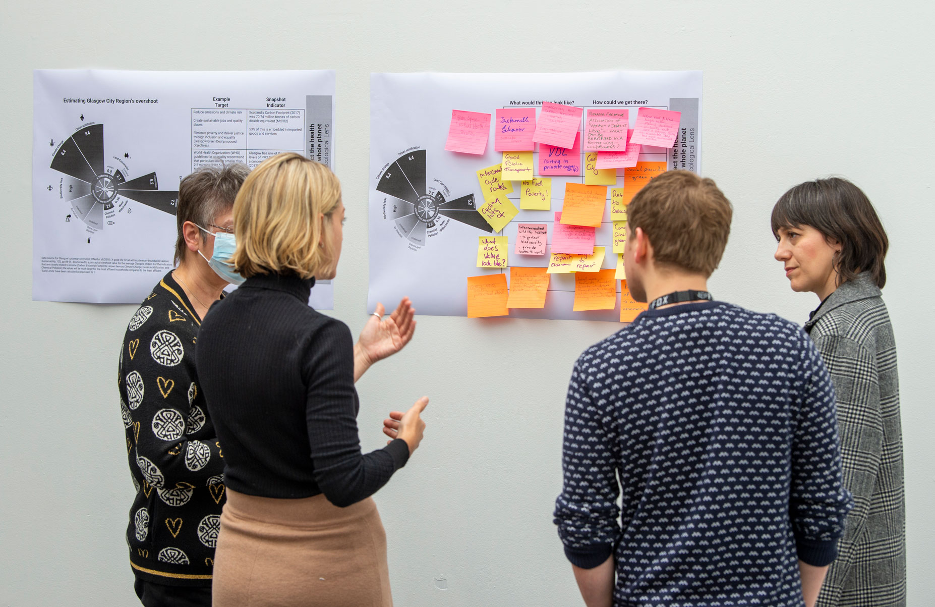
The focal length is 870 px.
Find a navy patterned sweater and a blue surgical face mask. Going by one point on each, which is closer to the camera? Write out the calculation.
Navy patterned sweater: at (703, 458), depth ~ 140.2 cm
Blue surgical face mask: at (223, 256), depth ~ 191.9 cm
Compare the depths: 140.2 < 191.9
Closer: navy patterned sweater
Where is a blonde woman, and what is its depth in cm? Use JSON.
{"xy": [294, 408], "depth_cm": 150.9}
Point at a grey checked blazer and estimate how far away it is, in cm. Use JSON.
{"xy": [864, 446], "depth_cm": 179.3}
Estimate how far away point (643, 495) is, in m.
1.427
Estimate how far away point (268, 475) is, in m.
1.564
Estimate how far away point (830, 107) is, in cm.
236.1
